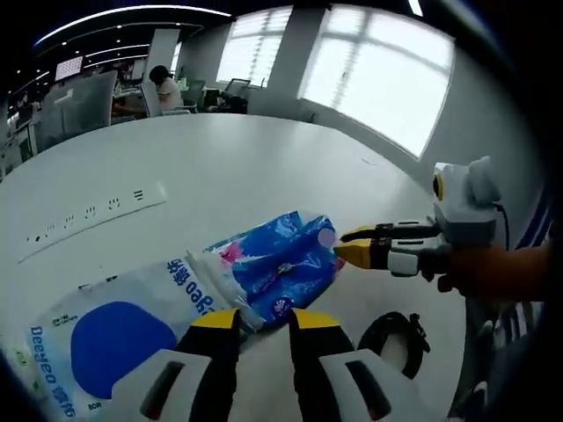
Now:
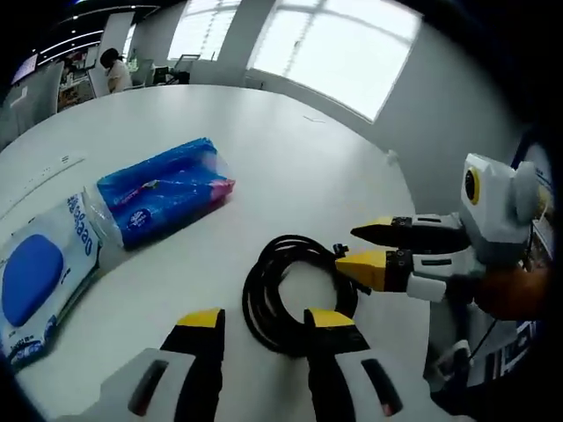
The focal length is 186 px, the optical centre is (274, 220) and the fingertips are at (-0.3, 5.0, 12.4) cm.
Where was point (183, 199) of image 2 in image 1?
[314, 282]
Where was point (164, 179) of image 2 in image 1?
[295, 262]
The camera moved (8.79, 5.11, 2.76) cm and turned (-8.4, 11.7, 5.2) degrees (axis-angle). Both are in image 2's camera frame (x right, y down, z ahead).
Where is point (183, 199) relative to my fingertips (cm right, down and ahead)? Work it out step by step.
In image 1: (314, 282)
Lens distortion: too large to triangulate
Depth by eye ≈ 15.2 cm
Right of the camera ≈ -8.2 cm
Down from the camera ≈ -1.9 cm
Offset = (right, down, depth) − fingertips = (-8.2, -1.9, 15.2) − (-0.3, 5.0, 12.4) = (-7.9, -6.9, 2.8) cm
If I closed now, would that point be between the fingertips? no
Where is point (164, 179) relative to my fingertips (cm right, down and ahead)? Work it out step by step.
In image 1: (295, 262)
Lens distortion: too large to triangulate
Depth by eye ≈ 14.7 cm
Right of the camera ≈ -10.2 cm
Down from the camera ≈ -3.8 cm
Offset = (right, down, depth) − fingertips = (-10.2, -3.8, 14.7) − (-0.3, 5.0, 12.4) = (-9.9, -8.8, 2.3) cm
If I closed now, would that point be between the fingertips? no
